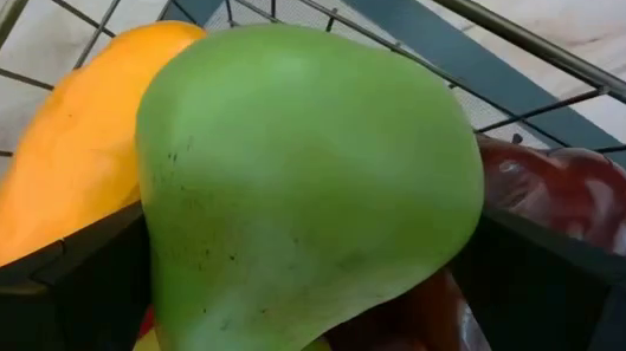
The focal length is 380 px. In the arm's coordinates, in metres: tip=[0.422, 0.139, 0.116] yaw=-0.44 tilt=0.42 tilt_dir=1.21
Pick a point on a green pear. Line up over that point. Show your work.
Green pear: pixel (311, 175)
Spot straight below the gripper: (301, 208)
Gap right in the picture ≈ 0.000 m
Gap up in the picture ≈ 0.010 m
Picture right, in the arm's axes = (cos(yaw), sin(yaw)) = (cos(-0.44), sin(-0.44)) = (0.905, -0.426)
Picture up, in the arm's axes = (-sin(yaw), cos(yaw)) = (0.426, 0.905)
Move = gap right · picture right + gap up · picture up = 0.000 · (0.905, -0.426) + 0.010 · (0.426, 0.905) = (0.004, 0.009) m
Goal = tip + move = (0.422, 0.139) + (0.004, 0.009) = (0.426, 0.148) m
Distance to move = √(0.004² + 0.009²) = 0.010 m
Lined up already (within 0.02 m)? 0.010 < 0.02, so yes
